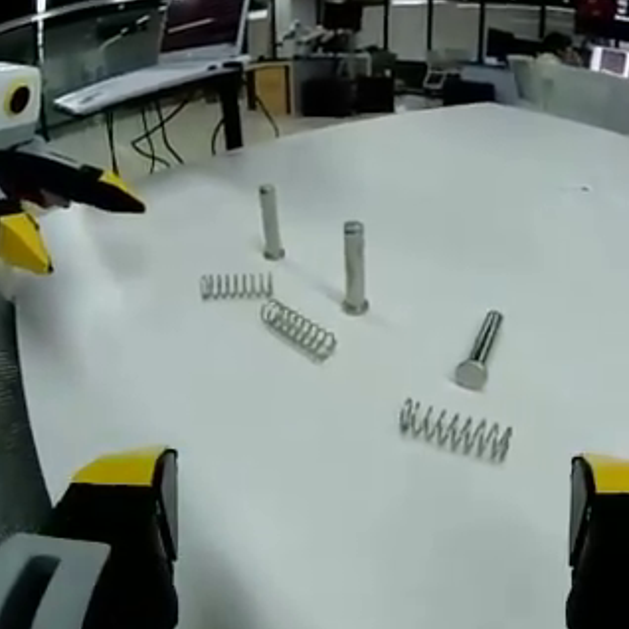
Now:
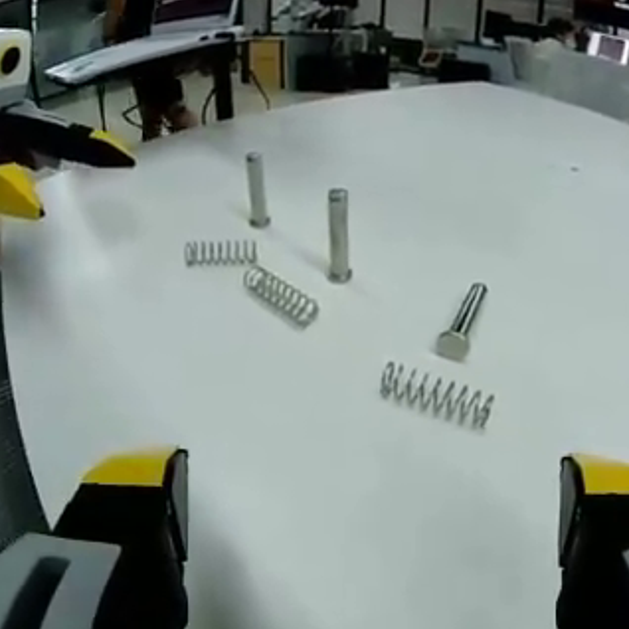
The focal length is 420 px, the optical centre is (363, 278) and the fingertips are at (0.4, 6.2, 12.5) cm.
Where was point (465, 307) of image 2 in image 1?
[481, 335]
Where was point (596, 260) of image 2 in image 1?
[608, 280]
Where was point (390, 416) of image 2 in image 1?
[408, 452]
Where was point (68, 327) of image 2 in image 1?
[83, 364]
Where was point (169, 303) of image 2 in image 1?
[184, 338]
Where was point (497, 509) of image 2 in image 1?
[514, 536]
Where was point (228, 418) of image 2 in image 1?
[246, 451]
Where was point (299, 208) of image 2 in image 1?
[313, 238]
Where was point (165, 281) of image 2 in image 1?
[180, 316]
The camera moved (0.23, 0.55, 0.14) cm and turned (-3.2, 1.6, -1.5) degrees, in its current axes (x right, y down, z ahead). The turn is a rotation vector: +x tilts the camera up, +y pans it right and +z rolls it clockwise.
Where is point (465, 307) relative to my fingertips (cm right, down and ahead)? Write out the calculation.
In image 1: (481, 335)
Lens distortion: small
Without the rotation = (481, 335) rotated by (3.2, -1.6, 1.5) degrees = (467, 314)
Shift in y = 314 - 307 = 7 px, too small to triangulate
Estimated depth: about 23.8 cm
Right of the camera = (x - centre x) * depth / focal length = (465 - 363) * 23.8 / 420 = 5.8 cm
Down from the camera = (y - centre y) * depth / focal length = (307 - 278) * 23.8 / 420 = 1.6 cm
Offset = (right, down, depth) - fingertips = (5.8, 1.6, 23.8) - (0.4, 6.2, 12.5) = (5.4, -4.6, 11.3) cm
Between the fingers? no
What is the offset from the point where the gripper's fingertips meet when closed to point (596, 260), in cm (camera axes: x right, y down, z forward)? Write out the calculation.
In image 1: (608, 280)
Lens distortion: too large to triangulate
Estimated depth: about 29.9 cm
Right of the camera: about 18.6 cm
Down from the camera: about -1.4 cm
Offset = (right, down, depth) - fingertips = (18.6, -1.4, 29.9) - (0.4, 6.2, 12.5) = (18.2, -7.6, 17.4) cm
Between the fingers? no
